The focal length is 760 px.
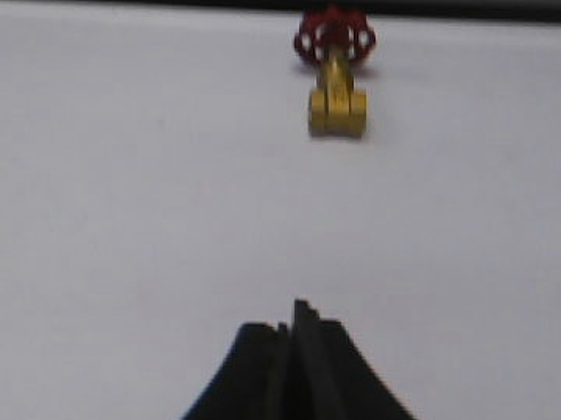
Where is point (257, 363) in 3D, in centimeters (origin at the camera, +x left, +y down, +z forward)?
(0.3, 2.2, 10.8)

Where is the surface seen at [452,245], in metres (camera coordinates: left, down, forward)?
(-0.094, 0.019, 0.415)

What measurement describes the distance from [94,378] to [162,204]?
4.34 inches

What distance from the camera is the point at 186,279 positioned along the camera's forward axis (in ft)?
1.286

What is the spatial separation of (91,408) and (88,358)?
0.026 metres

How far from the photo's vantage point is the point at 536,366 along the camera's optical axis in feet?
1.203

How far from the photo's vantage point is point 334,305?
1.264 feet

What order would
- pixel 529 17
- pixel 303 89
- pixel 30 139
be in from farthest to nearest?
pixel 529 17
pixel 303 89
pixel 30 139

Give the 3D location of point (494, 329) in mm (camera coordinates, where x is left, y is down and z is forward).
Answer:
(-106, 59, 380)

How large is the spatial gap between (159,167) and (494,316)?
8.01 inches

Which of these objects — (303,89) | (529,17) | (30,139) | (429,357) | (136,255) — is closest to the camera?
(429,357)

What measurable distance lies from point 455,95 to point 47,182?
26.1 cm

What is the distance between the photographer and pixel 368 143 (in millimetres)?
466

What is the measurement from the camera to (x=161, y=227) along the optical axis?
414mm

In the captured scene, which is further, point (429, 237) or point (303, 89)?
point (303, 89)

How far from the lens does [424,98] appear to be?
494 millimetres

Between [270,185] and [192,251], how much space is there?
0.064 m

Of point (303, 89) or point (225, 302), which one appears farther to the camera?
point (303, 89)

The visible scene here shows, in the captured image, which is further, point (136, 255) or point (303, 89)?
point (303, 89)

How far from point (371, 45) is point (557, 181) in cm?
14.3

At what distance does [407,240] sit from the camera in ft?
1.364

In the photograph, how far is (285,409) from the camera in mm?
104

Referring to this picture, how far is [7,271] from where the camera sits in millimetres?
390
